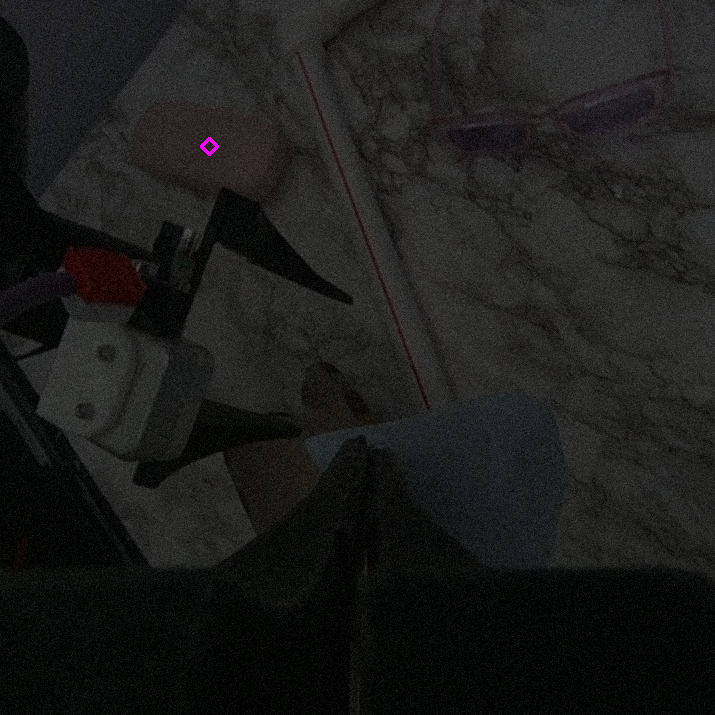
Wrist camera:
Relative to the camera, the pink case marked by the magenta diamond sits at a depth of 48.0 centimetres.
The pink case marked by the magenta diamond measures 6.4 centimetres across.
